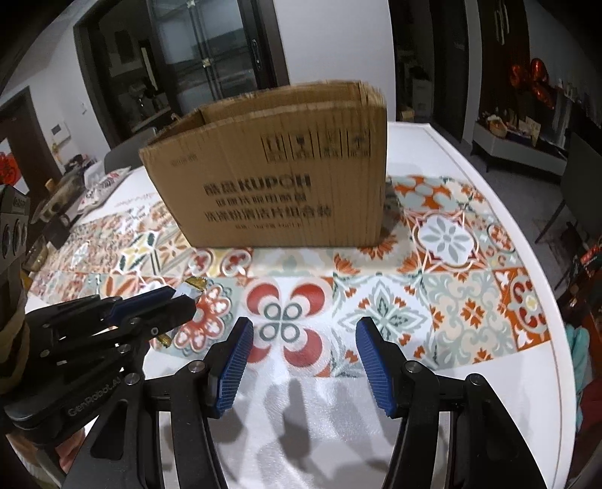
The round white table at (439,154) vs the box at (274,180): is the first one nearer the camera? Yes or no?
No.
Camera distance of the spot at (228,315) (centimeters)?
21.6 centimeters.
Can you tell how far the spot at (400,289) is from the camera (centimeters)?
20.6 centimeters.
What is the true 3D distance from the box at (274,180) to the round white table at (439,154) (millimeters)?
374 millimeters.
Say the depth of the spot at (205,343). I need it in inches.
7.8 inches.
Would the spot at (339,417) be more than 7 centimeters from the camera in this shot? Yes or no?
Yes.
